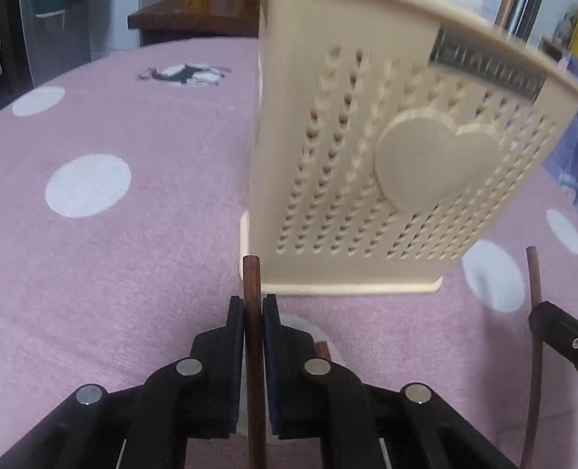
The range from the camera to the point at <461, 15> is 7 centimetres.
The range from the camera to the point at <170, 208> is 20 centimetres.
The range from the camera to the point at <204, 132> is 26 centimetres.
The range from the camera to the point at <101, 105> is 27 centimetres.
